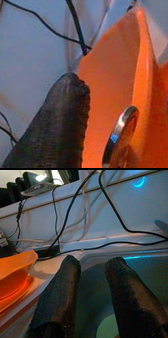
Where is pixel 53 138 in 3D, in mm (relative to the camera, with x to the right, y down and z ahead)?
(-7, 13, 70)

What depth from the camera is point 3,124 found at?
22.53 inches

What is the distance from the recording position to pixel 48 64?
51.0 centimetres

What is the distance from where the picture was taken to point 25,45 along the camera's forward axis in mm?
498

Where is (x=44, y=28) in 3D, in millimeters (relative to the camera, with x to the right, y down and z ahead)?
(-64, -91, 483)

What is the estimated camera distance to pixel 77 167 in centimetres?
7.3

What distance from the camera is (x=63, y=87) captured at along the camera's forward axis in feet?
0.304

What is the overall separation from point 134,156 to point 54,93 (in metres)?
0.042

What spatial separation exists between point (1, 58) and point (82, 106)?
45.1 centimetres

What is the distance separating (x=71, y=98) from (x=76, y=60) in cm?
42.2

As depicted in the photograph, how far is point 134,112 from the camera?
0.114m

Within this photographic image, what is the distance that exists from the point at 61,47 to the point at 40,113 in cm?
42.2

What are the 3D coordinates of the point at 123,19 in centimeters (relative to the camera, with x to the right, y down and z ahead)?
(3.1, -5.0, 22.4)

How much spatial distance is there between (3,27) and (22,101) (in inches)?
5.54

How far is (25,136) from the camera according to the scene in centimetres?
7.4

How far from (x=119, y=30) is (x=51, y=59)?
0.282 m

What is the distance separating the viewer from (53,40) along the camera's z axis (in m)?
0.491

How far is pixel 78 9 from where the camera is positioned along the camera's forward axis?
0.478 m
